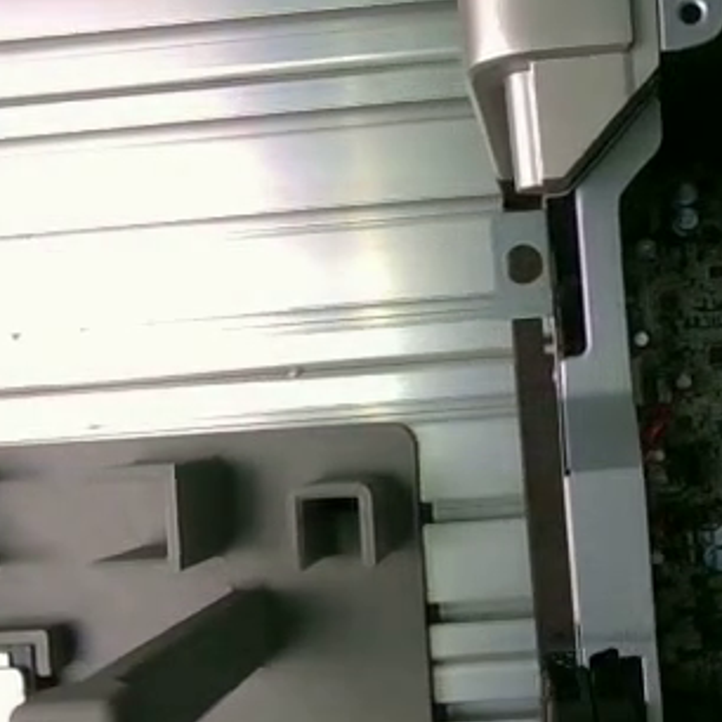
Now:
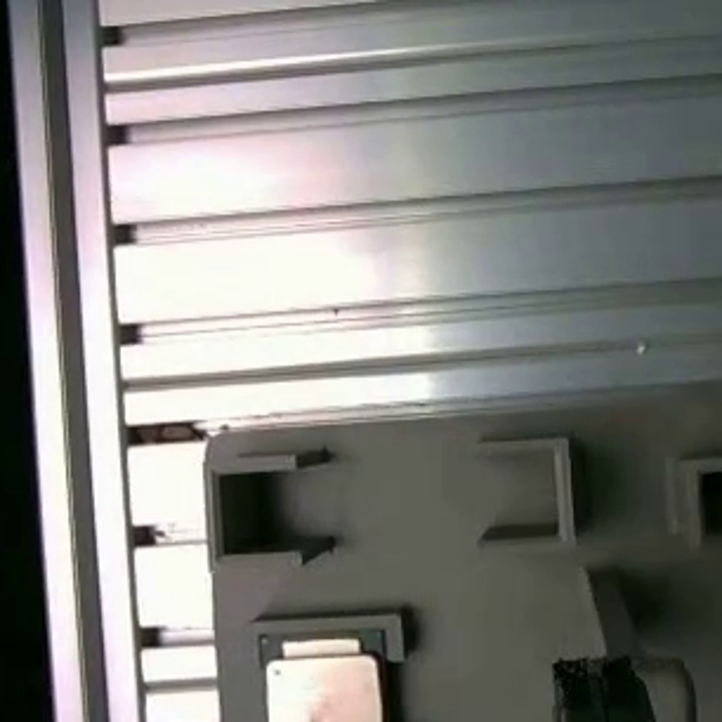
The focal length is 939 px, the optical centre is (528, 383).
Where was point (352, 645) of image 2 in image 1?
[2, 659]
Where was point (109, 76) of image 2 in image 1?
out of view
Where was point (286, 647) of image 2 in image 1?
out of view
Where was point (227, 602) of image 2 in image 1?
out of view
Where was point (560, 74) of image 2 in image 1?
[220, 107]
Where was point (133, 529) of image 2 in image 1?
out of view
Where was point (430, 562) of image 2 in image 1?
[87, 580]
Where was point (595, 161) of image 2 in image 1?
[252, 192]
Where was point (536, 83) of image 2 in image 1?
[198, 117]
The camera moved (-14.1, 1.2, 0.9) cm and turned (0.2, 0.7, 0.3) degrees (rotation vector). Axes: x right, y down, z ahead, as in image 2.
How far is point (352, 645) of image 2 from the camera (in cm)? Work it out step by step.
Same point in image 1: (2, 659)
Lens distortion: too large to triangulate
Depth: about 34.3 cm
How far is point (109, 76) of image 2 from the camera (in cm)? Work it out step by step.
Same point in image 1: out of view, so can't triangulate
Depth: about 36.9 cm
